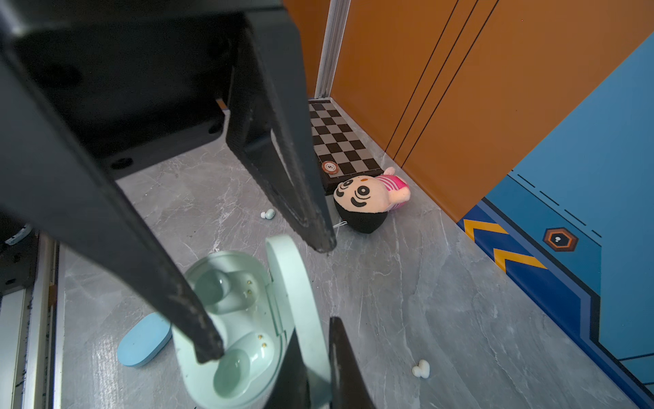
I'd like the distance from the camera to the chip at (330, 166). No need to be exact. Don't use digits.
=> Twenty-one inches
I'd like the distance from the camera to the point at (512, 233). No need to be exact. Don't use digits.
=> Nineteen inches
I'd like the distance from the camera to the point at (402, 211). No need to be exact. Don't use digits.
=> Twenty-one inches
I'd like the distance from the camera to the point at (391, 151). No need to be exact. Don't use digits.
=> Twenty-seven inches
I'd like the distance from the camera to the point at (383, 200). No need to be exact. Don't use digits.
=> Seventeen inches
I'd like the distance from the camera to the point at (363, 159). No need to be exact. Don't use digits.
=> Twenty-three inches
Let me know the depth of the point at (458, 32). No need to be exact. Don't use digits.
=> Eighteen inches
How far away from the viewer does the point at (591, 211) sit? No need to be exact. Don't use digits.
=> Fifteen inches
